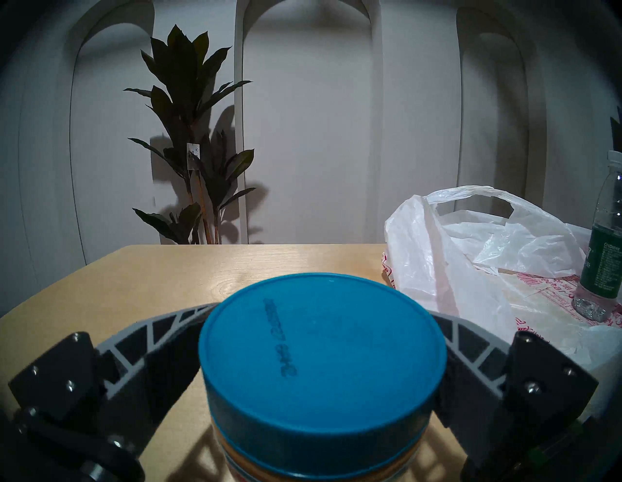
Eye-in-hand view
[request] Would you say the point at <140, 252> is behind the point at <467, 317>, depth-wise, from the camera's view? Answer yes or no.
[reply] Yes.
[request] How far off is the point at <116, 93> from whoever took this picture?
[reply] 1.27 meters.
[request] Can you tell how much farther the camera is from the point at <259, 163> than from the point at <195, 405>?
[reply] 1.33 meters.
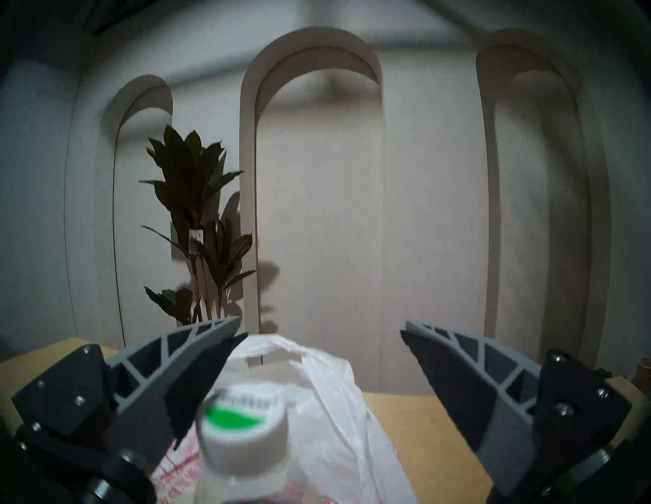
[request] How far off is the point at <204, 218> from whoever took this picture?
[reply] 1.39 meters.
[request] Can you tell how much farther the camera is from the point at <410, 250> than from the point at <437, 435>?
[reply] 0.95 meters.
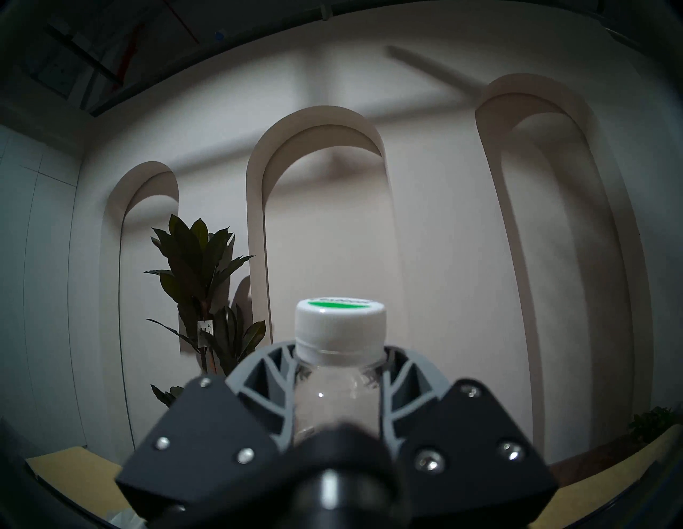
[request] How far off is the point at <481, 278> from whoever took this picture?
[reply] 1.15 meters.
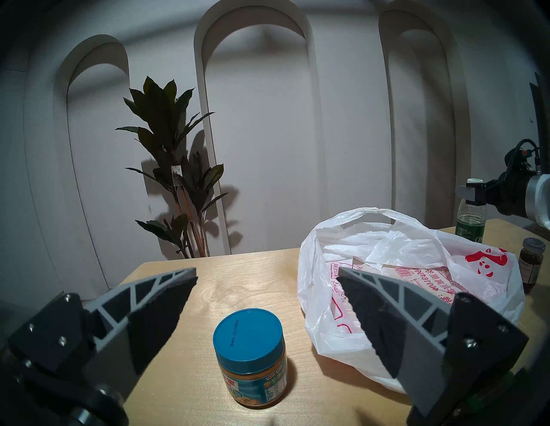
[request] How far off is the point at <365, 227> from whoever took this picture?
[reply] 0.50 meters.
